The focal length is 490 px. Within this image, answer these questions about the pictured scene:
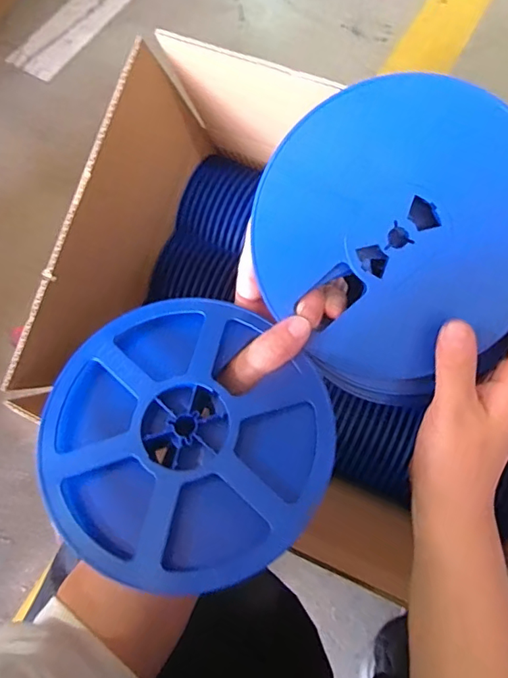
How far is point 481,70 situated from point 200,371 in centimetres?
129.8

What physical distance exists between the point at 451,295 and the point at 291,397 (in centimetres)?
11.6

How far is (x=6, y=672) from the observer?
0.271 meters

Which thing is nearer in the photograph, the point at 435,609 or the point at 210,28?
the point at 435,609

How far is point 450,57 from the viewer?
125.2 centimetres

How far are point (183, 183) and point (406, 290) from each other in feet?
1.737

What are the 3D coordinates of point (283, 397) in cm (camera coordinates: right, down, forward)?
(1.8, 3.5, 30.0)

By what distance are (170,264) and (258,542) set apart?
1.869ft

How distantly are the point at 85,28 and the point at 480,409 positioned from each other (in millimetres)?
1468

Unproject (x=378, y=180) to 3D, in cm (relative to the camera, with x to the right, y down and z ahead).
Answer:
(7.3, -9.2, 28.7)

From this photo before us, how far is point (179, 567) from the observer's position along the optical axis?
10.25 inches

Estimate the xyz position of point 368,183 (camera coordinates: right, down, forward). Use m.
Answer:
(0.067, -0.091, 0.288)

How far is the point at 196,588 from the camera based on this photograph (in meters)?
0.257

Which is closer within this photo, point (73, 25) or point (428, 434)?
point (428, 434)

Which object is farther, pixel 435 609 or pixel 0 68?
pixel 0 68

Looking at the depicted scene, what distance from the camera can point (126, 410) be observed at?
0.991 feet

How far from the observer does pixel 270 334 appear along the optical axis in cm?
30.8

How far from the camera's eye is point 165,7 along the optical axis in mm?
1335

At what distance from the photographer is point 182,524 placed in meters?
0.269

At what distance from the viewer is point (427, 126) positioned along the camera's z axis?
0.891ft

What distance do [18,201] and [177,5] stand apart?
705 mm
